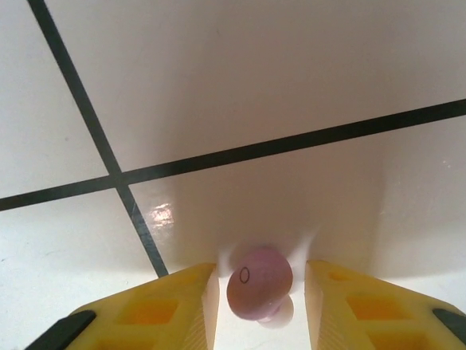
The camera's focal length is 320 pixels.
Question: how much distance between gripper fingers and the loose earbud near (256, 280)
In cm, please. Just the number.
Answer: 1.0

